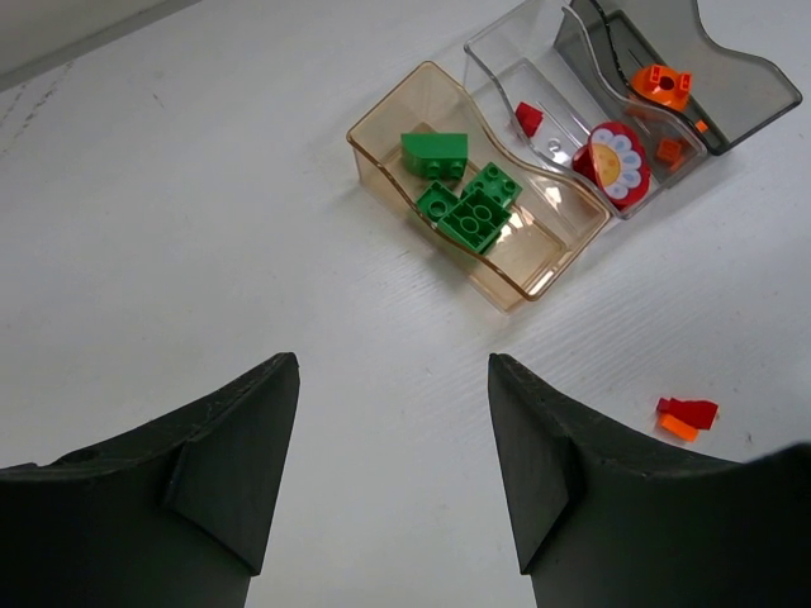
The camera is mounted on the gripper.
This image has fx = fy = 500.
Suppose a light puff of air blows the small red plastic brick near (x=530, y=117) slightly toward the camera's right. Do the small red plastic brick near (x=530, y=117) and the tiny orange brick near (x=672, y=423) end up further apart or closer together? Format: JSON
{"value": "closer together"}
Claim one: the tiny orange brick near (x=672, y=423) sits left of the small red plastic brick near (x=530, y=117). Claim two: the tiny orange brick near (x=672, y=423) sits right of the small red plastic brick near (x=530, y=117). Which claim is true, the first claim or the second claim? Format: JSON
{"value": "the second claim"}
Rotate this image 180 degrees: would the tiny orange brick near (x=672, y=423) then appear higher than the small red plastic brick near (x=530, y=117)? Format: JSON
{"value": "yes"}
